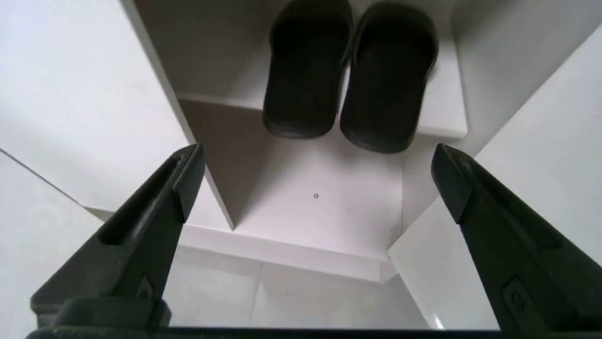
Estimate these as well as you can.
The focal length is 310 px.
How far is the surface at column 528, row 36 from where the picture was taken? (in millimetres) The camera is 215 mm from the surface at column 528, row 36.
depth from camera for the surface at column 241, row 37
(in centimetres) It's about 36.3 cm away.
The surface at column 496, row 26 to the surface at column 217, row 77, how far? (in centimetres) They're about 26.8 cm apart.
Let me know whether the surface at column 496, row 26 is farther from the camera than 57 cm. nope
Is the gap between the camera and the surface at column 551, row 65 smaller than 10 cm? nope
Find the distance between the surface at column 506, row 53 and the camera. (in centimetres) Roughly 23.9 cm.
